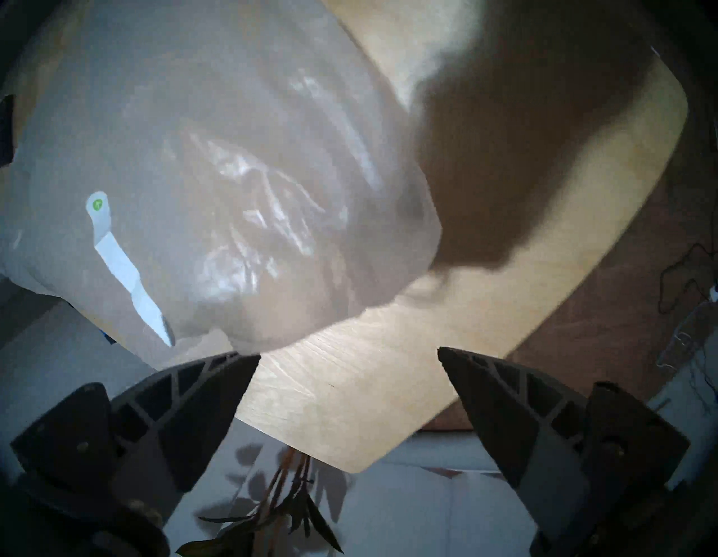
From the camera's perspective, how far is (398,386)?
11.34 inches

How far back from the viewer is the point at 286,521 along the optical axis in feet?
3.433

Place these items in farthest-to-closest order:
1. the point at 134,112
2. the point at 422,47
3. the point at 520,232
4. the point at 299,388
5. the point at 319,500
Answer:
the point at 319,500
the point at 299,388
the point at 134,112
the point at 520,232
the point at 422,47

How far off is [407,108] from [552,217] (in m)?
0.124

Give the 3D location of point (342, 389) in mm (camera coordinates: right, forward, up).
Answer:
(-13, 313, -132)

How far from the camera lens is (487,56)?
14.0 centimetres

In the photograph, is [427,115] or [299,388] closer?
[427,115]

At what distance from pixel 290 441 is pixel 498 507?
193.8 centimetres

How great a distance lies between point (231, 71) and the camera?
17.7 cm

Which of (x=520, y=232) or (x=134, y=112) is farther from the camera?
(x=134, y=112)

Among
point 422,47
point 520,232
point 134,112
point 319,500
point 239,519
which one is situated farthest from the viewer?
point 319,500

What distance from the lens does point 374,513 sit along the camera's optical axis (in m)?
1.389

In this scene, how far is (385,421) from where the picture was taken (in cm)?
32.4

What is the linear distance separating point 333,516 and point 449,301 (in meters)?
1.522

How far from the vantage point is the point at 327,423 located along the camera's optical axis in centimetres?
35.7

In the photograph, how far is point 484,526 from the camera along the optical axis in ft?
4.538

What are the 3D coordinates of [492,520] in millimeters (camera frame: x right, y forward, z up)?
(877, 1408, -1541)

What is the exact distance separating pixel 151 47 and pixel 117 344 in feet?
5.982

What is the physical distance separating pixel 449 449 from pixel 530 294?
1.513m

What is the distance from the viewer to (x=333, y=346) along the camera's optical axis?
28.2cm

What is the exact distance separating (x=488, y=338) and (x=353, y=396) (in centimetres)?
16.8

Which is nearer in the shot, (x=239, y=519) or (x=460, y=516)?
(x=239, y=519)

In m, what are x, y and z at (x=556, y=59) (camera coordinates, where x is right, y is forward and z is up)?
(0.123, 0.129, 0.132)
